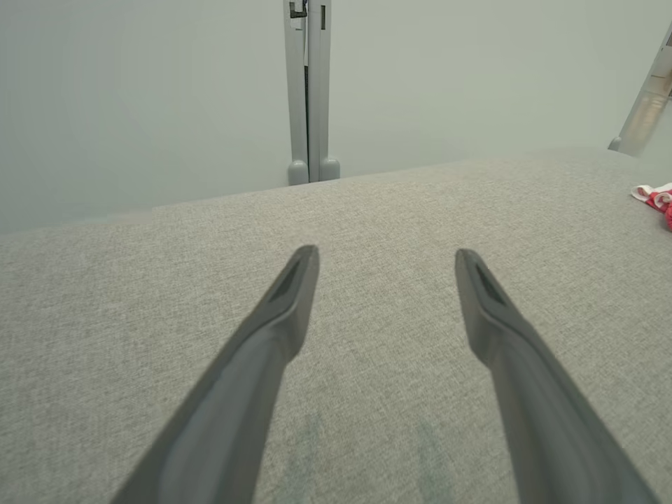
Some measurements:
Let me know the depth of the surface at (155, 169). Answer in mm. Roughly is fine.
592 mm
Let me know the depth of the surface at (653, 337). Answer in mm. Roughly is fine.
181 mm
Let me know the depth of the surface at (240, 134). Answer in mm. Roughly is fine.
608 mm
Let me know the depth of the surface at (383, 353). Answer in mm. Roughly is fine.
171 mm
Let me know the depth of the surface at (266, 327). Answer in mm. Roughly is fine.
77 mm
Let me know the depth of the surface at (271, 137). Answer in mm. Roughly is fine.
633 mm
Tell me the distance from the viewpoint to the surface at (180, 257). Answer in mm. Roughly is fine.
232 mm
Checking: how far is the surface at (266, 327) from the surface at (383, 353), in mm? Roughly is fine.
108 mm
